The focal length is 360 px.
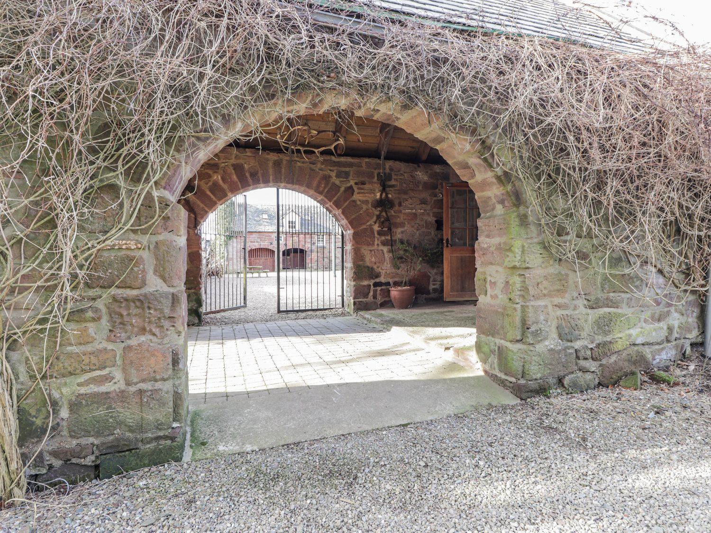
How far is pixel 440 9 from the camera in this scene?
2639 mm

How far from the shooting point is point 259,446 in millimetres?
1973

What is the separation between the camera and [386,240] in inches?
239

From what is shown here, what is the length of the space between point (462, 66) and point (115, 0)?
188 centimetres

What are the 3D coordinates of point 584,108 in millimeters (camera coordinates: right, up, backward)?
(1483, 1024, -2355)

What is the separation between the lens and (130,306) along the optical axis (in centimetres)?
175

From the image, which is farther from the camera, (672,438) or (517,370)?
(517,370)

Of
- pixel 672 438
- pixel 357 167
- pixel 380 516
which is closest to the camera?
pixel 380 516

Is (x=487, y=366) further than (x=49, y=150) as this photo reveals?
Yes

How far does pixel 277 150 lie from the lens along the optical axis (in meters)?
5.49

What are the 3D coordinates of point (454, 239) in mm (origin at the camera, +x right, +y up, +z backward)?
(1671, 465, -6141)

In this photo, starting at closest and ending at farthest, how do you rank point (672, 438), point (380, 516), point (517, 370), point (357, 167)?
1. point (380, 516)
2. point (672, 438)
3. point (517, 370)
4. point (357, 167)

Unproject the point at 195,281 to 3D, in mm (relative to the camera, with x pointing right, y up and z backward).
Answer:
(-2335, -214, -5285)

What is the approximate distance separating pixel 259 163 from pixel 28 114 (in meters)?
3.94

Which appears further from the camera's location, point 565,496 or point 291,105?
point 291,105

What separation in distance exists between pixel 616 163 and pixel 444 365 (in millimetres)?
2000

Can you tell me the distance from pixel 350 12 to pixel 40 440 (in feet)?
9.13

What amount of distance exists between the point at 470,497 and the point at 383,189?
4.92m

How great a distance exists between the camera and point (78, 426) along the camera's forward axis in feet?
5.57

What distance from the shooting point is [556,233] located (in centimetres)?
258

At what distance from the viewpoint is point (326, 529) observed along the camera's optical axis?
4.57ft

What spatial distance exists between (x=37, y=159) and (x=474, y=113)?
242cm

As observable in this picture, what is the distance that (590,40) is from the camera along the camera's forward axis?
108 inches
